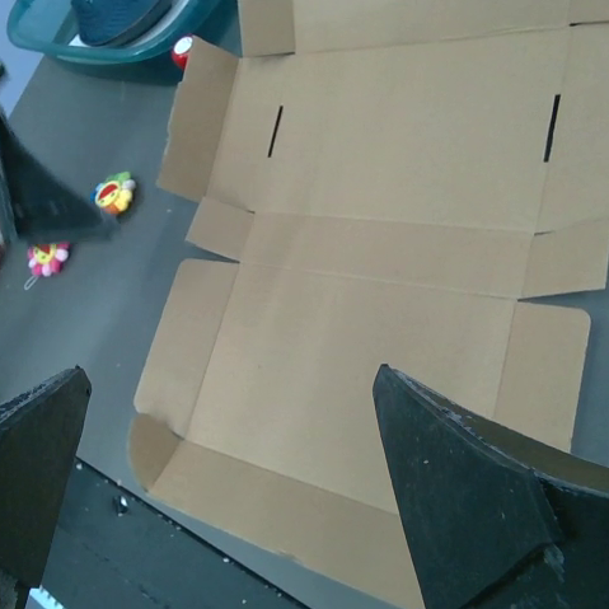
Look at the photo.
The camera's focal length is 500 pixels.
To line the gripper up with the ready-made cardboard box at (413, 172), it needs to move 163 mm right.
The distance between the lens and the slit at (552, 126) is 418 mm.
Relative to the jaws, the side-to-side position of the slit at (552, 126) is 267 mm right.
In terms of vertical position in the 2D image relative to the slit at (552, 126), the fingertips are further down.
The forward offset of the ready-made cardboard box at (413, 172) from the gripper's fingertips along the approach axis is 311 mm.
